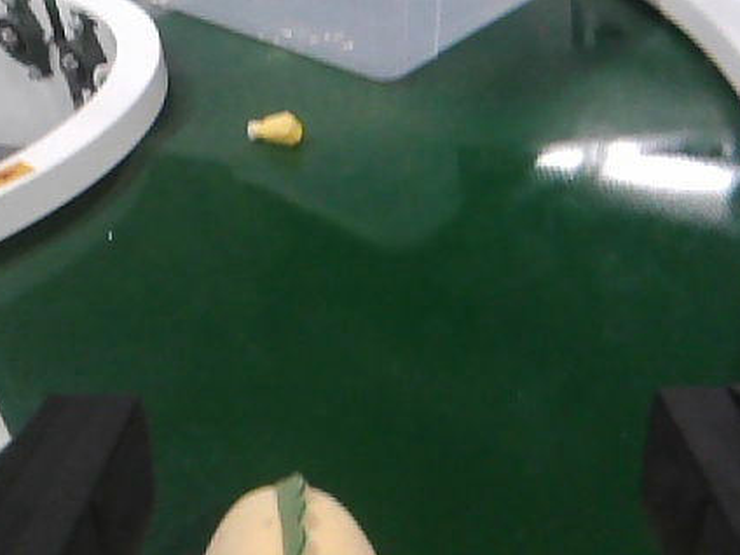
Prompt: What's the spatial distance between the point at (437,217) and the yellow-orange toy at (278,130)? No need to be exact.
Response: 17 cm

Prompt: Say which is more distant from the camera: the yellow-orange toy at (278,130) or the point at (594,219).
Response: The yellow-orange toy at (278,130)

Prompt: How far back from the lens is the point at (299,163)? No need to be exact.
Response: 68 cm

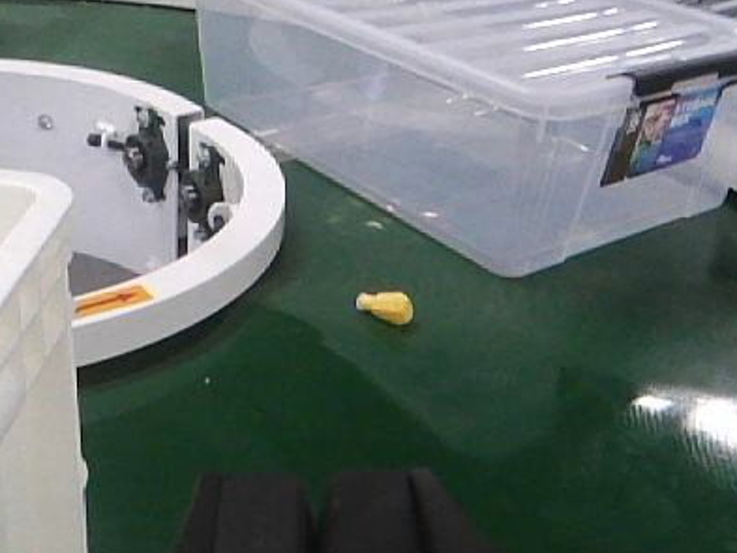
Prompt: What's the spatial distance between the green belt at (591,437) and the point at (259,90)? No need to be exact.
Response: 59 cm

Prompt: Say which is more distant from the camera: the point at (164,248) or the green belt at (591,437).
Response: The point at (164,248)

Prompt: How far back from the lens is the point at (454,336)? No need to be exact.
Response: 72 cm

